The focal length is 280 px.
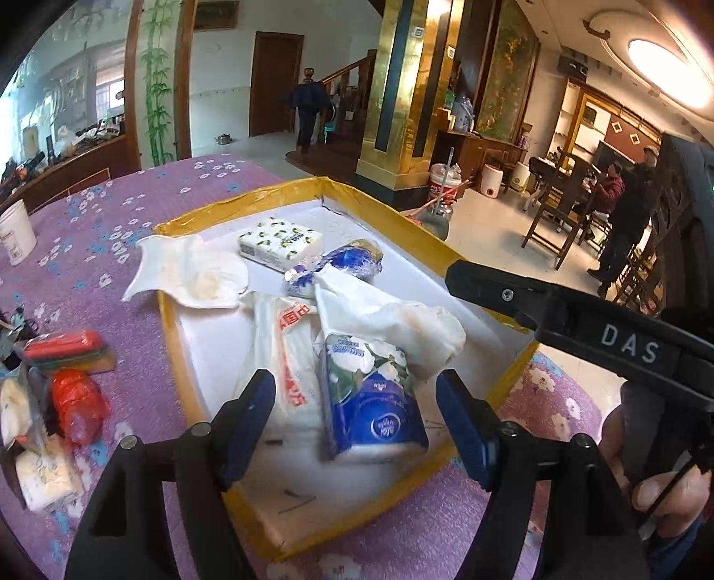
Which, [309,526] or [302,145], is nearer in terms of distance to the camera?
[309,526]

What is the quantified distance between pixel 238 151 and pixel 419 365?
4104 mm

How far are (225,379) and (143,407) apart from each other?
0.230ft

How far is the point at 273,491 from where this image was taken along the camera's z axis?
0.122 m

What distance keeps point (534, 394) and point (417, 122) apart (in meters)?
2.104

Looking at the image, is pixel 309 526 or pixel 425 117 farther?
pixel 425 117

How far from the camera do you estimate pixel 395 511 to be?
121 millimetres

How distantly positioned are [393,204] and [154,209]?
6.515 feet

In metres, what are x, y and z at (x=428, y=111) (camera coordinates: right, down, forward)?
(0.554, -1.451, 1.692)

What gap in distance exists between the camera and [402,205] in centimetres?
220.6

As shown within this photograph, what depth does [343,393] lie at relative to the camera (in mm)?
138

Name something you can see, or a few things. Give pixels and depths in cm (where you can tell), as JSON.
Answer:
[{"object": "lemon-print tissue pack", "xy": [281, 241], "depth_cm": 24.8}, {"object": "white sock", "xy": [393, 321], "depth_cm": 17.9}, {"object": "white jar", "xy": [16, 232]}, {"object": "striped sponge", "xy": [67, 348]}]

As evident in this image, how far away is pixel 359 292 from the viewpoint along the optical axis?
200mm

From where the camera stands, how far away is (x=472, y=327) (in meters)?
0.226

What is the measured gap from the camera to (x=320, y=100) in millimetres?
2400

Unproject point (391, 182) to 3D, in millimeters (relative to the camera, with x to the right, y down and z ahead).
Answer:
(280, -927, 2008)

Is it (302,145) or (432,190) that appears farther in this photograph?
(302,145)

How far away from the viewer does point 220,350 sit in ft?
0.615
